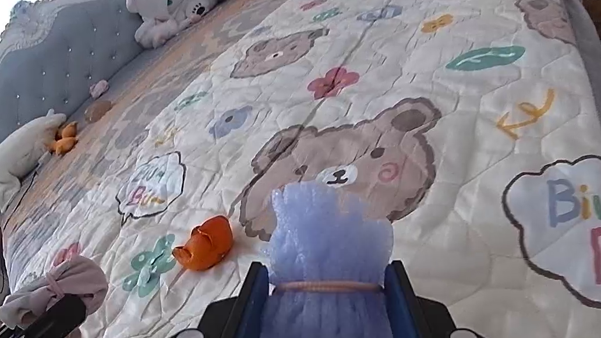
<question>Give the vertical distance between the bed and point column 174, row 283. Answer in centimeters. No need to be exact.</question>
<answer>approximately 0 cm</answer>
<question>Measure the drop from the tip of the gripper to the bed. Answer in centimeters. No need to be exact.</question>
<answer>approximately 12 cm</answer>
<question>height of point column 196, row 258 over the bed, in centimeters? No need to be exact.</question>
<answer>approximately 2 cm</answer>
